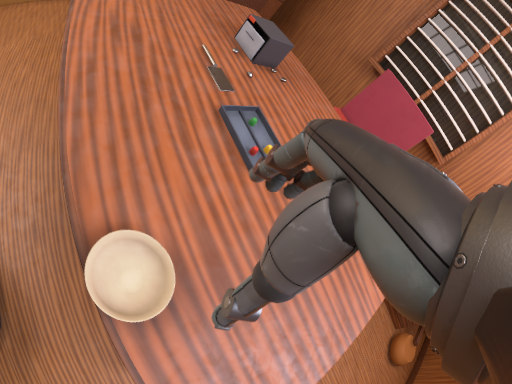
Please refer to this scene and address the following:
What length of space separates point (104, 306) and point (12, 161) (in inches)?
48.07

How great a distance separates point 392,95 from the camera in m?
1.365

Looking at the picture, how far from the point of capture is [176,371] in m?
0.287

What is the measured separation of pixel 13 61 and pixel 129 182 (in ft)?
5.998

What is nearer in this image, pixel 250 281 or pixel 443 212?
pixel 443 212

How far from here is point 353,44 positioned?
2.137 m

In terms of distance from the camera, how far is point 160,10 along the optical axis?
0.694m

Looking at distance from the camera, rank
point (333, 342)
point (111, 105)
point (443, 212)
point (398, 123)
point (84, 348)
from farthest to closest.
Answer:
1. point (398, 123)
2. point (84, 348)
3. point (333, 342)
4. point (111, 105)
5. point (443, 212)

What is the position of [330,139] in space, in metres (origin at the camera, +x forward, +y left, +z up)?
(0.108, -0.035, 0.024)

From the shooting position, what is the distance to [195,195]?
1.488ft

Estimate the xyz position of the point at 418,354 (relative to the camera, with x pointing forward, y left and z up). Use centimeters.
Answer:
(184.5, -179.7, -179.7)

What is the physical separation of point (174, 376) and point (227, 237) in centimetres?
26.7

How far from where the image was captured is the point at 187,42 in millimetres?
675

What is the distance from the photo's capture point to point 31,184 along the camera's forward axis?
835mm

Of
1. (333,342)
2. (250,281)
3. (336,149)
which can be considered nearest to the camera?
(336,149)

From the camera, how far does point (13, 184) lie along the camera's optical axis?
2.528ft

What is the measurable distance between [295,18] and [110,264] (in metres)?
3.308

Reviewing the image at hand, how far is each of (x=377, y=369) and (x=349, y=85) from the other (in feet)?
9.014

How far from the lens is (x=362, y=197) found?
0.251 feet

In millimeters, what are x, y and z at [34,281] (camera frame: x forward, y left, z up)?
(688, 951, -384)

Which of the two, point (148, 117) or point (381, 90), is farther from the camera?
point (381, 90)

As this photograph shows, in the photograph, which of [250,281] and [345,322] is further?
[345,322]

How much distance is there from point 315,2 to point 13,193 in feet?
10.986
